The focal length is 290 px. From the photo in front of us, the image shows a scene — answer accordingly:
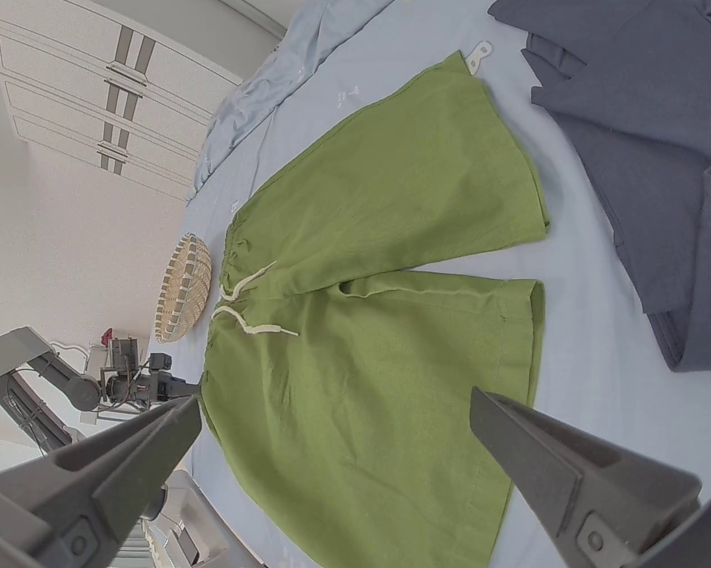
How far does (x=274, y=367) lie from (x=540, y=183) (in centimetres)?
30.4

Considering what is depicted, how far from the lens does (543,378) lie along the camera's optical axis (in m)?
0.159

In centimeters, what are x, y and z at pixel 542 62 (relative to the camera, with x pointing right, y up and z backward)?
(17.1, 18.8, -19.0)

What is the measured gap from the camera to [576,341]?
15.1cm

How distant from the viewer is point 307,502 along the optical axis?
239mm

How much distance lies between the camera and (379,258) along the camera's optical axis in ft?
0.821

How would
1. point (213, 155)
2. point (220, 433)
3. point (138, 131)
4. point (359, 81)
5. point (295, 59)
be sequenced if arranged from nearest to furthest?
point (220, 433) → point (359, 81) → point (295, 59) → point (213, 155) → point (138, 131)

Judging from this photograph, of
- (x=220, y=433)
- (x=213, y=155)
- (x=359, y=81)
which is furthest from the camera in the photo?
(x=213, y=155)

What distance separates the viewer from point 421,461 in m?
0.193

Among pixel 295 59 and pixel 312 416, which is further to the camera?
pixel 295 59

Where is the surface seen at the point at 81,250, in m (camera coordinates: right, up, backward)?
(-2.864, 0.290, -2.281)

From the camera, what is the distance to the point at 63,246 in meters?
2.134

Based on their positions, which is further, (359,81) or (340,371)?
(359,81)

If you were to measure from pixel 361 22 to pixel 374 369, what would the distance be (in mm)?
631

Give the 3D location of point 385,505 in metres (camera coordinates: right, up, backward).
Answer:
(0.026, -0.171, -0.197)

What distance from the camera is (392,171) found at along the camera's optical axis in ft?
0.920

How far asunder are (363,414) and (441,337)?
9.3 cm

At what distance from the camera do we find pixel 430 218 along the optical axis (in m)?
0.218

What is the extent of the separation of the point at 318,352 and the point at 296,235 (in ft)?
0.528

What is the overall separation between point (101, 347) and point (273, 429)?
3389mm

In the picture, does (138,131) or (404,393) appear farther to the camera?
(138,131)

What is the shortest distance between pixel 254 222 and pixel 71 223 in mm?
3214

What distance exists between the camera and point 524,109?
203 millimetres
